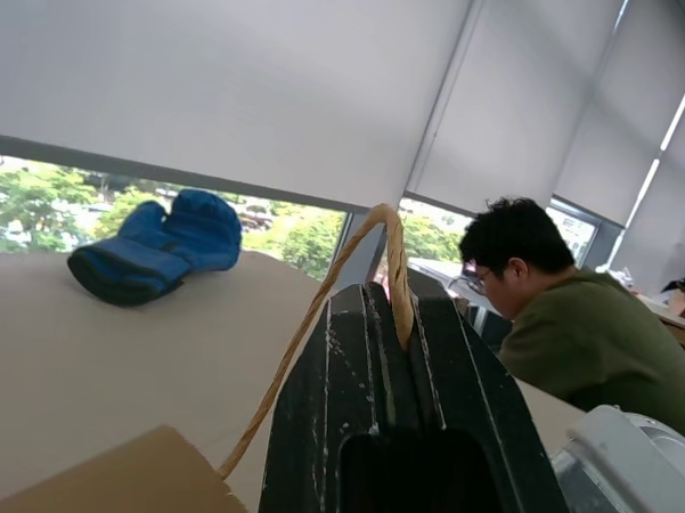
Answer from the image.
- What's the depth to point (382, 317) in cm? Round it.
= 7
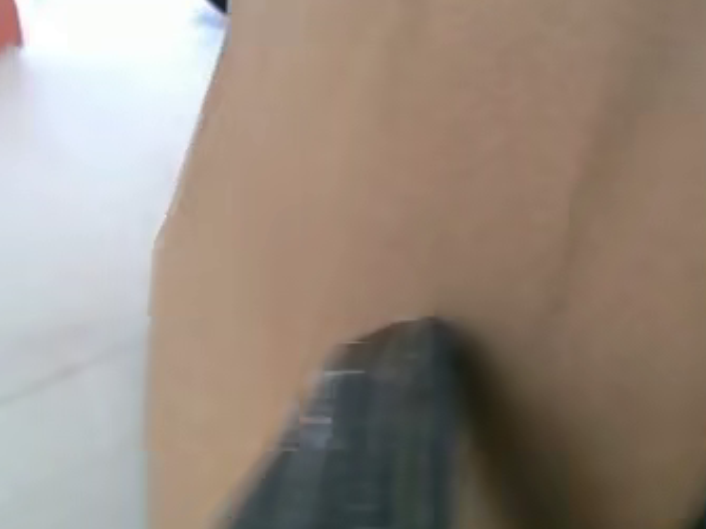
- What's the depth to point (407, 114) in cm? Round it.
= 10
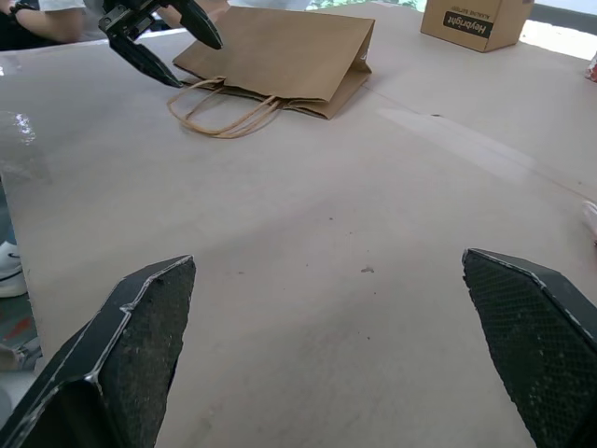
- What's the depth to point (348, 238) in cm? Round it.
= 24
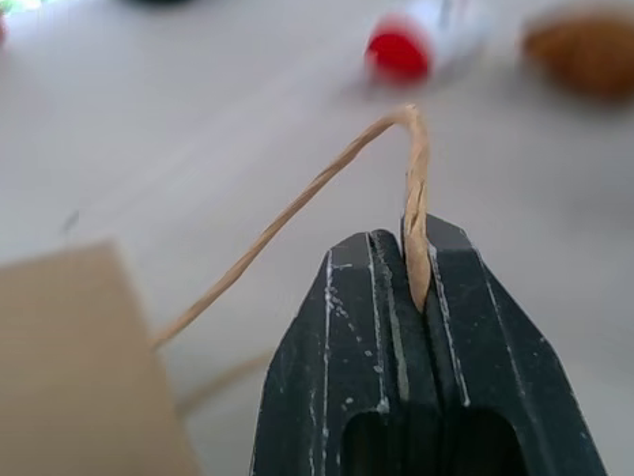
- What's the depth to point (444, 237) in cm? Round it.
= 8
